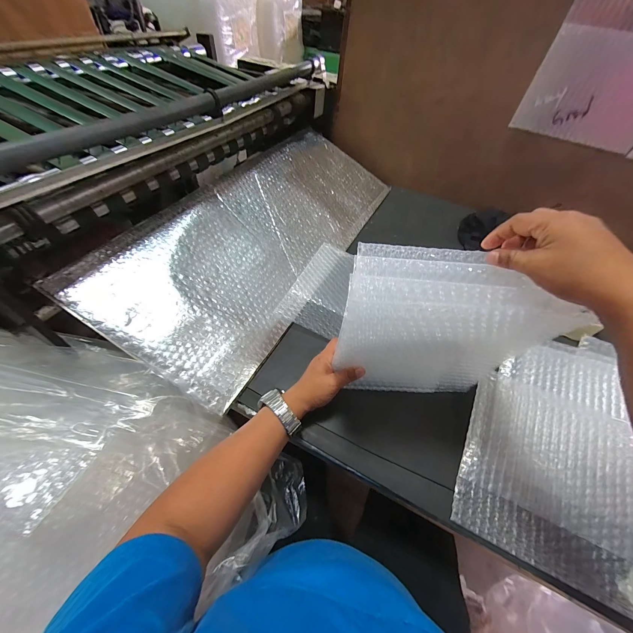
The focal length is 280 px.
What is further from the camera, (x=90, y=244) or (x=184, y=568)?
(x=90, y=244)

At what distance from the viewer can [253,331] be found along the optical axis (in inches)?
19.09

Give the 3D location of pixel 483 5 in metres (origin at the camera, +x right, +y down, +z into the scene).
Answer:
(0.347, -0.646, 0.574)

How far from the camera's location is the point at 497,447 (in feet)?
1.284

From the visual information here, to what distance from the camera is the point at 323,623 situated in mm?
225

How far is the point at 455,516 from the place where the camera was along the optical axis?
0.352m

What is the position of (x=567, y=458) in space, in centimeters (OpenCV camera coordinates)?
(34.4, 19.5, 38.0)

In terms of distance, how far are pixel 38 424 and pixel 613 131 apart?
1.123 meters

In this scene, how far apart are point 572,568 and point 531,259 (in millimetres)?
376

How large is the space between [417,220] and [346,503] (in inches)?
28.43

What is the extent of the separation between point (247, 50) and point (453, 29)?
1.028m

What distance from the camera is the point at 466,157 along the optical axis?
0.757 m

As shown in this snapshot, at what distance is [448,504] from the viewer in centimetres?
36.0

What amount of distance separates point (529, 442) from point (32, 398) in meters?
0.665

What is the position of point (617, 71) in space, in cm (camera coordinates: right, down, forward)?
(58.4, -47.5, 53.6)

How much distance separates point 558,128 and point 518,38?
0.207m

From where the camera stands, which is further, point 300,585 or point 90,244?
point 90,244

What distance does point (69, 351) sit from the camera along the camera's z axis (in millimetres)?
383

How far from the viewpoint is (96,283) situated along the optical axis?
0.434 m

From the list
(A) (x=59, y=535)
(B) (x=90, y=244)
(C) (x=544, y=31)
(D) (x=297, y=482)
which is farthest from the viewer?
(C) (x=544, y=31)

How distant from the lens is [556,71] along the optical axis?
57.1cm

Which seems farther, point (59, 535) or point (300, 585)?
point (59, 535)

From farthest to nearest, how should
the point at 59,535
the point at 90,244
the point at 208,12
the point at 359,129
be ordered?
the point at 208,12
the point at 359,129
the point at 90,244
the point at 59,535
